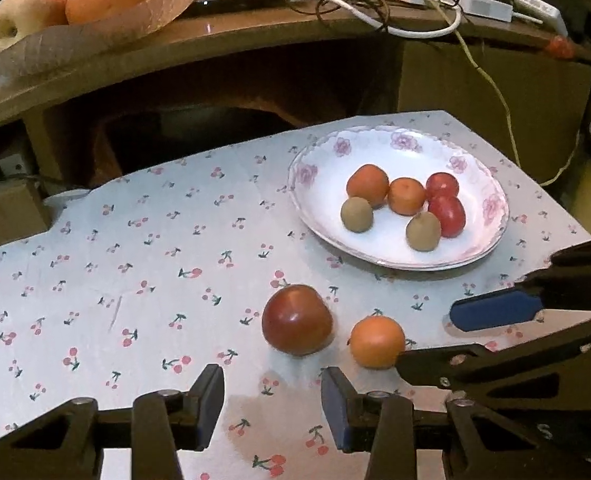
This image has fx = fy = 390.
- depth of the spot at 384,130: 367 mm
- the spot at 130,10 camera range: 253 mm
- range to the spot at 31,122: 303 mm
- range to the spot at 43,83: 263 mm
